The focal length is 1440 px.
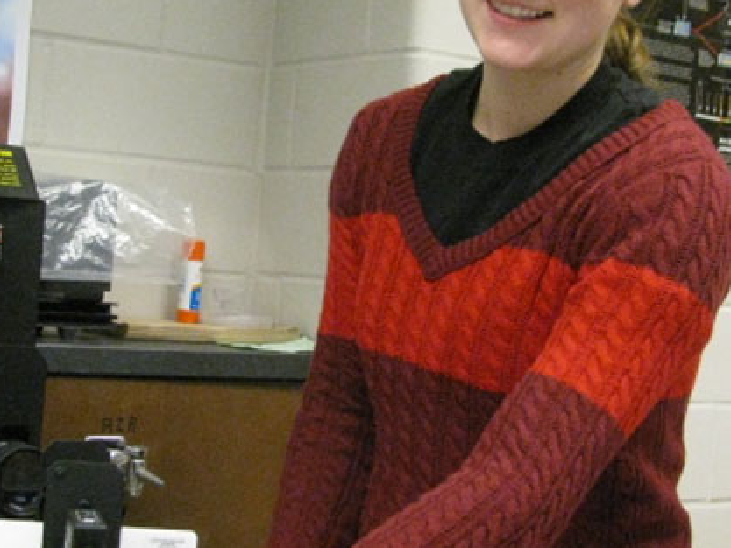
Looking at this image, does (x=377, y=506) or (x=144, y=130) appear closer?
(x=377, y=506)

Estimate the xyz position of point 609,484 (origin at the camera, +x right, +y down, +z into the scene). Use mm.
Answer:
(210, 181, 1246)

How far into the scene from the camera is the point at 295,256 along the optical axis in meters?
2.25

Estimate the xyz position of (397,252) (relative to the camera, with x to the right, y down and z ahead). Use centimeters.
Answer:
(3, -2, 134)

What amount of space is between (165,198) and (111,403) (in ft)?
1.60

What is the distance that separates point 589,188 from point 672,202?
3.1 inches

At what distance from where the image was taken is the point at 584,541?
4.11 ft

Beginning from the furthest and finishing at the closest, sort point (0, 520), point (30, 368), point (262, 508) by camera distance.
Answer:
point (262, 508), point (30, 368), point (0, 520)

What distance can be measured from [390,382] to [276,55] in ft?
3.65

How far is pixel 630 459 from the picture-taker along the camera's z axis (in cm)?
124

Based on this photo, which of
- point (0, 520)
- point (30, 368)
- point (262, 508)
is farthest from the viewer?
point (262, 508)

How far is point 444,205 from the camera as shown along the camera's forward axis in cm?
133

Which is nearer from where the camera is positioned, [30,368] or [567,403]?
[567,403]

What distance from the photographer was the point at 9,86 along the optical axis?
6.84 ft

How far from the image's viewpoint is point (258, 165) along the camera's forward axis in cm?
234

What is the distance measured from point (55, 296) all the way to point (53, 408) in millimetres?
174

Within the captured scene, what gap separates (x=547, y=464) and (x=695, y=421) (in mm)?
1384

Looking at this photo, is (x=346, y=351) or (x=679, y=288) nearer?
(x=679, y=288)

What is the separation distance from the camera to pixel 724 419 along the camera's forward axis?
243 centimetres

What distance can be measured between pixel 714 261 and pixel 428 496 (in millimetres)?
303

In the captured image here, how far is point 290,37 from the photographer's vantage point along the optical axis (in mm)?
2305

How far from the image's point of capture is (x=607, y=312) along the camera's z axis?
1.11 metres

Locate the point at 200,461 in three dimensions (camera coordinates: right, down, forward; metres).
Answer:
(-0.22, 0.25, 1.88)
